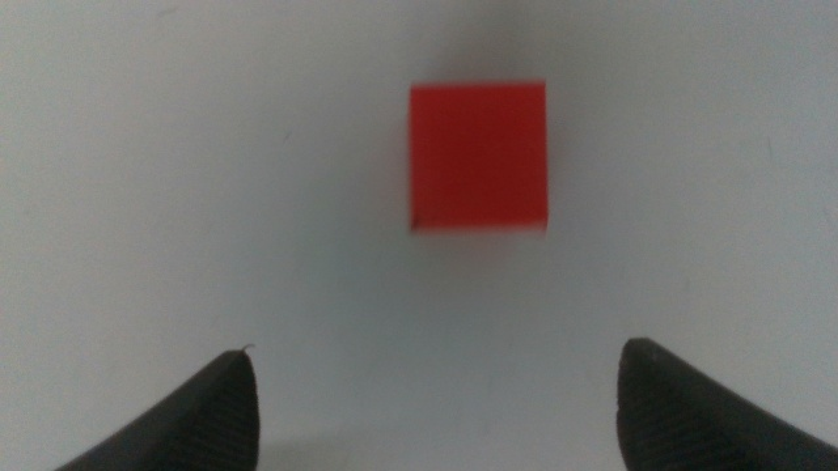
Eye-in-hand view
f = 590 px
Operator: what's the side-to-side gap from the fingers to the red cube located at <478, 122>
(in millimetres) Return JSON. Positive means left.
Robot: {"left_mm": -18}
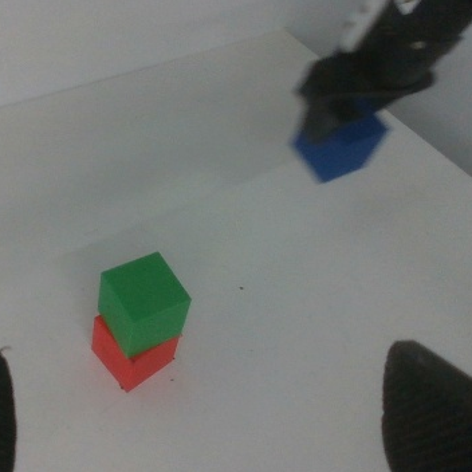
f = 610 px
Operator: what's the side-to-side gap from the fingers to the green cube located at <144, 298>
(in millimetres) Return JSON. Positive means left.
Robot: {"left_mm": 28}
